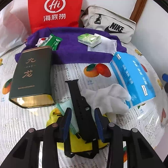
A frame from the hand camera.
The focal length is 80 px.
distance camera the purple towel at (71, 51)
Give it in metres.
Maybe 0.188 metres.
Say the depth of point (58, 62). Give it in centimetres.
Estimated at 20.1 centimetres.
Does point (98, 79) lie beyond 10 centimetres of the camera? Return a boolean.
True
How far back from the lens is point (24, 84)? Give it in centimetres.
Looks like 9.7 centimetres.
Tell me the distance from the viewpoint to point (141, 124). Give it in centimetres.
About 15.6 centimetres from the camera.
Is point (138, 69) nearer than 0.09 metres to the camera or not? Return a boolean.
False
